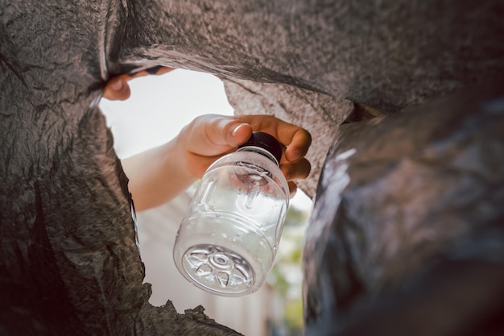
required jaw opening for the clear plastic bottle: 71 mm
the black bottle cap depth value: 498 mm
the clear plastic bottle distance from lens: 483 mm
